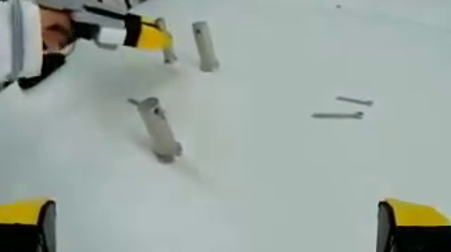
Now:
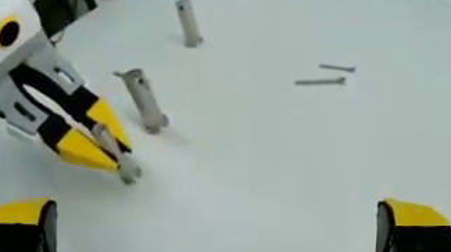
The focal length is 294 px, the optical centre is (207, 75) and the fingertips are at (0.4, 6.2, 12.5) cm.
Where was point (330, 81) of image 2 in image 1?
[347, 115]
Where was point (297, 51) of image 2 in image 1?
[313, 80]
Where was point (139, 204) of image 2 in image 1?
[147, 230]
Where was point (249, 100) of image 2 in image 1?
[264, 131]
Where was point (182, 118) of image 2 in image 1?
[195, 146]
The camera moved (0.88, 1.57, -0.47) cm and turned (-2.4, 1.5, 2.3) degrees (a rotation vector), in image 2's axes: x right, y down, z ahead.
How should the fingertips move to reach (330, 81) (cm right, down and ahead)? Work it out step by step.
Match in image 1: (347, 115)
Lens distortion: too large to triangulate
Depth ≈ 27.8 cm
Right of the camera ≈ 12.4 cm
Down from the camera ≈ 0.7 cm
Offset = (right, down, depth) - fingertips = (12.4, 0.7, 27.8) - (0.4, 6.2, 12.5) = (12.0, -5.5, 15.3) cm
Would the fingertips close on that exact spot? no
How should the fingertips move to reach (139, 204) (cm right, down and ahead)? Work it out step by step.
Match in image 1: (147, 230)
Lens distortion: too large to triangulate
Depth ≈ 21.5 cm
Right of the camera ≈ -5.5 cm
Down from the camera ≈ 10.4 cm
Offset = (right, down, depth) - fingertips = (-5.5, 10.4, 21.5) - (0.4, 6.2, 12.5) = (-5.9, 4.2, 9.0) cm
Would the fingertips close on that exact spot? no
